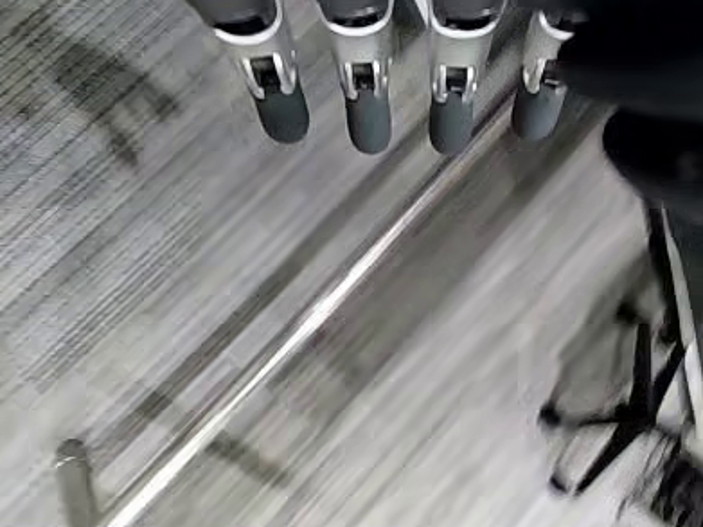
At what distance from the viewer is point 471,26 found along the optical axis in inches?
5.25

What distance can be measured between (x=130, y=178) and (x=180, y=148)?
5.9cm

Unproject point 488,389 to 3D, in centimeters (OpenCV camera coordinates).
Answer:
(28.1, 25.9, 112.8)

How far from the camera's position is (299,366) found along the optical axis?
2.782ft

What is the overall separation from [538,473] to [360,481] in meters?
0.61

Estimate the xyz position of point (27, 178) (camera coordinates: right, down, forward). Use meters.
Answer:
(-0.297, -0.079, 0.591)

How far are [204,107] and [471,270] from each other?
514 millimetres

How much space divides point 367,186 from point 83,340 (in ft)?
1.24

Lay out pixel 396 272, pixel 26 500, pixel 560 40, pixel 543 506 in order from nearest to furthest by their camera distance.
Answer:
1. pixel 560 40
2. pixel 26 500
3. pixel 396 272
4. pixel 543 506

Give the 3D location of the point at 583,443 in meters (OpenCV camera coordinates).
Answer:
(0.631, 0.492, 1.458)

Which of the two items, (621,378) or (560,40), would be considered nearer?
(560,40)

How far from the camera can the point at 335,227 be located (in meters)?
0.78

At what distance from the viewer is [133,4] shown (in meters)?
0.57

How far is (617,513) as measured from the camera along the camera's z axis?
5.808 feet

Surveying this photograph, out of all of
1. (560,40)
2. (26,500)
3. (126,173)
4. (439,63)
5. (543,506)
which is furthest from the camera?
(543,506)

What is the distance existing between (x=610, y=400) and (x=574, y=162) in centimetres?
78.7

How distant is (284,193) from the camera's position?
0.72 meters

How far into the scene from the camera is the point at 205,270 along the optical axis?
715 mm

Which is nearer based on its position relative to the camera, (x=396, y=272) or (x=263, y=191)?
(x=263, y=191)

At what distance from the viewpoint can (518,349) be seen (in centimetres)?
113.1

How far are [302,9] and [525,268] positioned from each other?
0.62 metres

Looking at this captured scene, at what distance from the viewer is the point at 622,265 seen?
122.2 cm

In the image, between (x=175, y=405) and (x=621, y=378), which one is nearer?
(x=175, y=405)
